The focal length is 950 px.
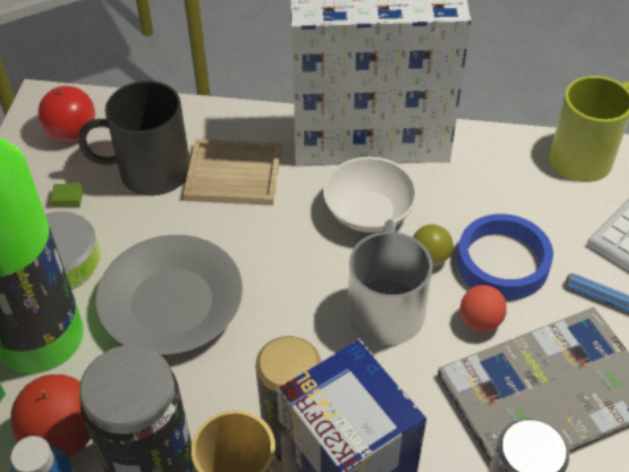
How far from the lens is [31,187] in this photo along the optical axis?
2.508ft

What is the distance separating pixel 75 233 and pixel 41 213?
178mm

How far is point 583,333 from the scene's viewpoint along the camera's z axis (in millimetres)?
916

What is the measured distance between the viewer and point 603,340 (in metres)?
0.911

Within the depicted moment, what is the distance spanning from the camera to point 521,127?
1110mm

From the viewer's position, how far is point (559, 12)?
90.04 inches

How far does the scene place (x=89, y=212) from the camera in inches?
40.73

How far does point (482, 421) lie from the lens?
858 mm

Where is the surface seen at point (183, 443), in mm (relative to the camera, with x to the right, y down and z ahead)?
(-110, 173, 790)

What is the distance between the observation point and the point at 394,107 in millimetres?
1009

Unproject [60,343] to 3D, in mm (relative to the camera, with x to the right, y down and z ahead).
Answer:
(-241, 101, 891)
